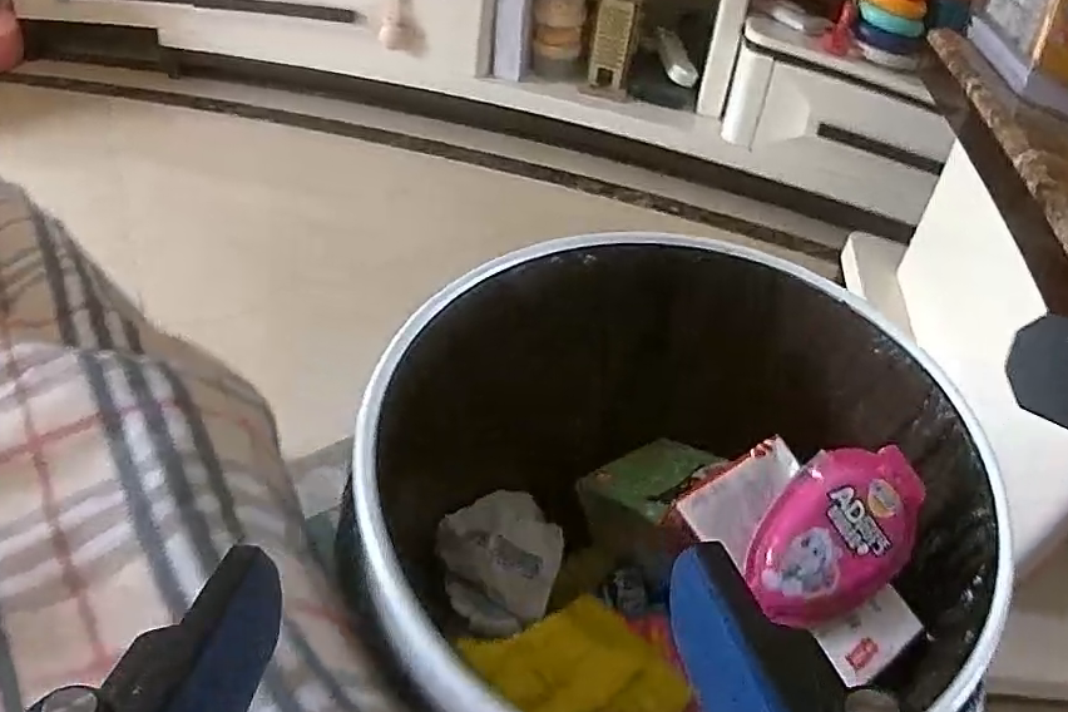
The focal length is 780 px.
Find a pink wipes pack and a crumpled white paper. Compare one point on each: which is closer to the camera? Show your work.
Pink wipes pack: at (835, 533), depth: about 20.4 cm
Crumpled white paper: at (500, 552), depth: about 30.7 cm
Compare the depths: 20.4 < 30.7
Answer: pink wipes pack
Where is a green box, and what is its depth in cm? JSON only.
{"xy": [644, 489], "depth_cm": 30.4}
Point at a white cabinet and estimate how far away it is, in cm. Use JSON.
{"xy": [381, 0], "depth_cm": 123.2}
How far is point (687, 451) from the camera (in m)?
0.32
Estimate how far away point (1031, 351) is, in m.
0.11
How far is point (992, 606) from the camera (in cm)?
17.3
